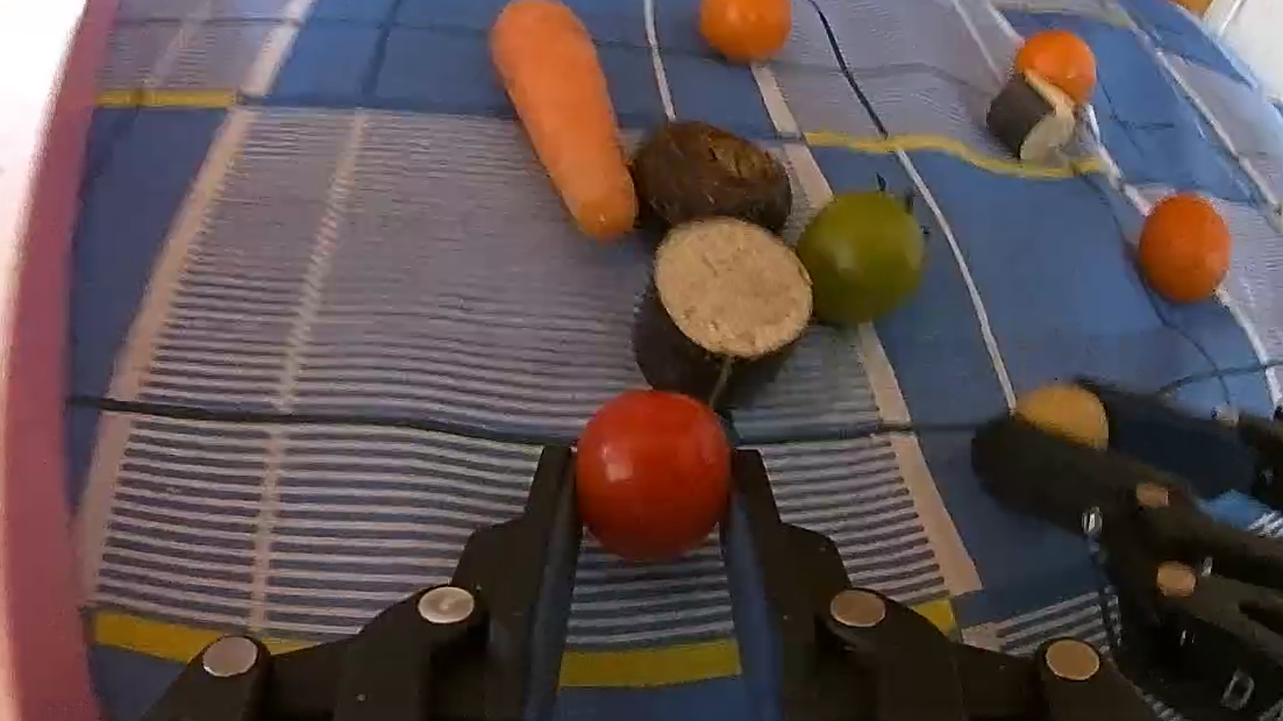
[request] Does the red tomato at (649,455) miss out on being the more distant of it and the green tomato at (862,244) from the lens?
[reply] yes
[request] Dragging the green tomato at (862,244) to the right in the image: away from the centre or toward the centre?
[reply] away from the centre
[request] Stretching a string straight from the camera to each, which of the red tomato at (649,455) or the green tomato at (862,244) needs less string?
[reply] the red tomato
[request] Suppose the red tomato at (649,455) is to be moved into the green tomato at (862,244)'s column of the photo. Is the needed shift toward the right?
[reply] yes
